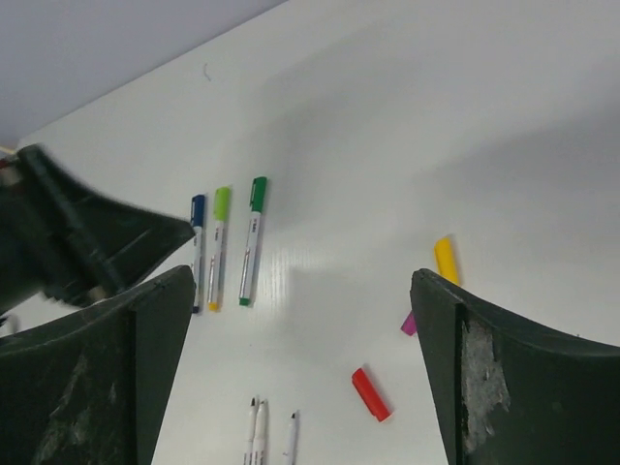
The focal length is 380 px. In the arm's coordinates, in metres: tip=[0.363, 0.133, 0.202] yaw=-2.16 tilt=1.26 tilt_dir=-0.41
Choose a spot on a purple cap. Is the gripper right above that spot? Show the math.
Purple cap: at (405, 326)
Where the gripper would land: (423, 319)
Error right in the image ~ -0.014 m
Error up in the image ~ -0.007 m
Image right, in the arm's axes = (cos(yaw), sin(yaw)) = (cos(-2.16), sin(-2.16)) = (-0.556, -0.831)
Image up, in the arm's axes = (-sin(yaw), cos(yaw)) = (0.831, -0.556)
Move = error right * image right + error up * image up = -0.014 * (-0.556, -0.831) + (-0.007) * (0.831, -0.556) = (0.002, 0.016) m
Target = tip + move = (0.363, 0.133) + (0.002, 0.016) = (0.365, 0.149) m
Distance to move = sqrt(0.002**2 + 0.016**2) = 0.016 m
Lined up (within 0.02 m)? 0.016 < 0.02, so yes
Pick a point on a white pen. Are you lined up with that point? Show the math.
White pen: at (292, 441)
Where the gripper would land: (423, 319)
Error right in the image ~ -0.118 m
Error up in the image ~ -0.098 m
Image right, in the arm's axes = (cos(yaw), sin(yaw)) = (cos(-2.16), sin(-2.16)) = (-0.556, -0.831)
Image up, in the arm's axes = (-sin(yaw), cos(yaw)) = (0.831, -0.556)
Move = error right * image right + error up * image up = -0.118 * (-0.556, -0.831) + (-0.098) * (0.831, -0.556) = (-0.016, 0.153) m
Target = tip + move = (0.363, 0.133) + (-0.016, 0.153) = (0.347, 0.286) m
Distance to move = sqrt((-0.016)**2 + 0.153**2) = 0.154 m
Lined up (within 0.02 m)? 0.154 >= 0.02, so no
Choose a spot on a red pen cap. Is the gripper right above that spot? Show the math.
Red pen cap: at (369, 394)
Where the gripper would land: (423, 319)
Error right in the image ~ -0.046 m
Error up in the image ~ -0.059 m
Image right, in the arm's axes = (cos(yaw), sin(yaw)) = (cos(-2.16), sin(-2.16)) = (-0.556, -0.831)
Image up, in the arm's axes = (-sin(yaw), cos(yaw)) = (0.831, -0.556)
Move = error right * image right + error up * image up = -0.046 * (-0.556, -0.831) + (-0.059) * (0.831, -0.556) = (-0.023, 0.071) m
Target = tip + move = (0.363, 0.133) + (-0.023, 0.071) = (0.340, 0.204) m
Distance to move = sqrt((-0.023)**2 + 0.071**2) = 0.075 m
Lined up (within 0.02 m)? 0.075 >= 0.02, so no
